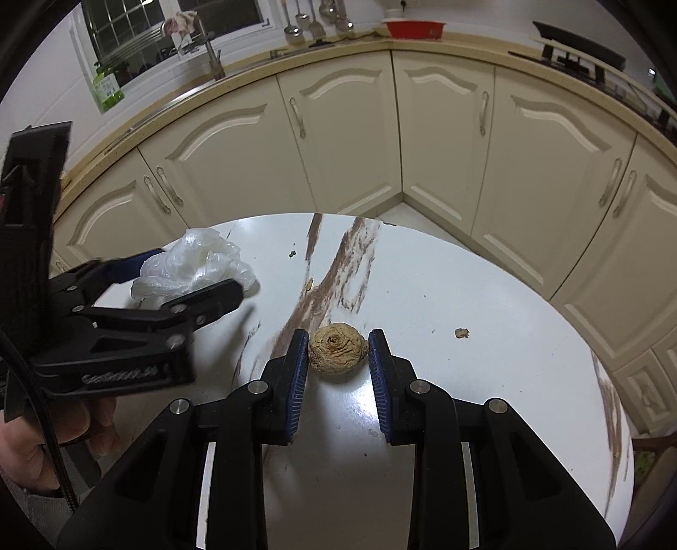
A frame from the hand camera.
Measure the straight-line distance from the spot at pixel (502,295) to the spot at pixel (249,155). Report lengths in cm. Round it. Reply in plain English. I'd say 76 cm.
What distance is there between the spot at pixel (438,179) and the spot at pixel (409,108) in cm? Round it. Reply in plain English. About 29 cm apart.
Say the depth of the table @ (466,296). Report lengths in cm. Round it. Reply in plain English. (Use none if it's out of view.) The depth is 14 cm.
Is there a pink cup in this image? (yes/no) No.
